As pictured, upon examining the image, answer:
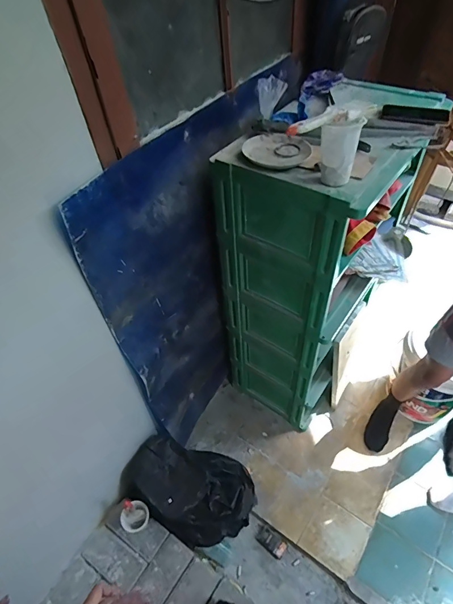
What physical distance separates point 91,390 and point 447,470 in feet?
4.551

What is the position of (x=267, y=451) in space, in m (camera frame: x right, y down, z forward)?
(0.178, 0.646, 1.551)

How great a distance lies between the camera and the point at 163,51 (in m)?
0.812

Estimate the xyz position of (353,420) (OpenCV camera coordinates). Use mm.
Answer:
(560, 525, 1585)

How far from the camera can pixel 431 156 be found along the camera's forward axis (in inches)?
75.59

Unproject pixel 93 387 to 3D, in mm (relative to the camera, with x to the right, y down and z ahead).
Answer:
(-379, 243, 1023)

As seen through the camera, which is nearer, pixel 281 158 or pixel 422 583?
pixel 281 158

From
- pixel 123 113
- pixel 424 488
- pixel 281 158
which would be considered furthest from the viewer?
pixel 424 488

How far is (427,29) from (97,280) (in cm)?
220.3

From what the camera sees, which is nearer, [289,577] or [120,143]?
[120,143]

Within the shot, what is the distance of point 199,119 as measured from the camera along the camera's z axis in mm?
935

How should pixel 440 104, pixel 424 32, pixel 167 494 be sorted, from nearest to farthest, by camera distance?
pixel 440 104 → pixel 167 494 → pixel 424 32

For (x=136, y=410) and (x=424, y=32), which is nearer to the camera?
(x=136, y=410)

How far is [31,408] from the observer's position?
95.1 centimetres

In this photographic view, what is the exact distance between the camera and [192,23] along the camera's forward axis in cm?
85.7

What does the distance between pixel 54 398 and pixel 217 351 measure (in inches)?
26.25

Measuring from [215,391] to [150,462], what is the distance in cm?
47.9

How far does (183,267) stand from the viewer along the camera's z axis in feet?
3.444

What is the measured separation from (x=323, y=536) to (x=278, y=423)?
1.468 feet

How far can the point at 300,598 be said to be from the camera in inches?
49.43

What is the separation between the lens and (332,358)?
142.1 cm

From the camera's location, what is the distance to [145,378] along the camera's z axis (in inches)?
43.62

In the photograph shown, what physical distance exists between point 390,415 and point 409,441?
4.88 inches
